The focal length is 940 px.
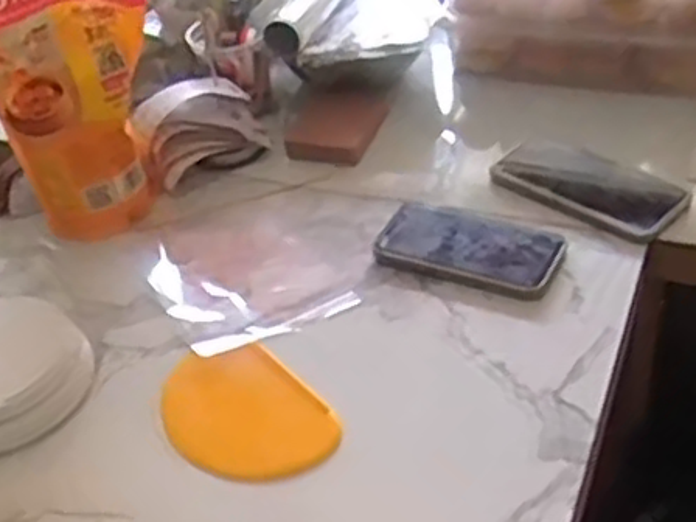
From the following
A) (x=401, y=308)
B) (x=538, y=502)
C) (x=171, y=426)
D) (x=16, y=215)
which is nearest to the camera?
(x=538, y=502)

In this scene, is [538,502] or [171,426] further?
[171,426]

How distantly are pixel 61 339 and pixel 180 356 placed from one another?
95mm

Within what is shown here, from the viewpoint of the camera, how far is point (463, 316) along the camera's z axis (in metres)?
0.736

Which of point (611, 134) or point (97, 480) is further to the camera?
point (611, 134)

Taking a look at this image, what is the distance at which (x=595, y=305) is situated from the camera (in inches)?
28.68

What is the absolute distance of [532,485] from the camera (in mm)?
610

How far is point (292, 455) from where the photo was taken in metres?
0.651

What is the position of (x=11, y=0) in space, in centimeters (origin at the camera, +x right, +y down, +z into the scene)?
(-27.0, -20.9, 74.9)

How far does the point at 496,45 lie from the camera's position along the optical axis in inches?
38.59

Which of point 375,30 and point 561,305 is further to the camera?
point 375,30

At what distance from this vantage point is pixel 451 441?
0.645 meters

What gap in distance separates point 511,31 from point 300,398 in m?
0.473

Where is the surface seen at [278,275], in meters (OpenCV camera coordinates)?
(-0.059, 0.013, 0.806)

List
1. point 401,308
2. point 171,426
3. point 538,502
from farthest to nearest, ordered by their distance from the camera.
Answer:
point 401,308 > point 171,426 > point 538,502

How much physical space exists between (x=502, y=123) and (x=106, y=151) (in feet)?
1.402

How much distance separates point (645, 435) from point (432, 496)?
0.348 m

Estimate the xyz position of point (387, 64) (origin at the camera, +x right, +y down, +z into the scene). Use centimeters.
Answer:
(4.0, -19.9, 95.3)

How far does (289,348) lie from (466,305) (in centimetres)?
14.4

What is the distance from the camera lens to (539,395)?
0.668 metres

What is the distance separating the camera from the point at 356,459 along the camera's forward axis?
0.640 m

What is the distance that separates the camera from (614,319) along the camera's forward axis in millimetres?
712

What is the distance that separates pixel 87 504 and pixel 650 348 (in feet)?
1.703
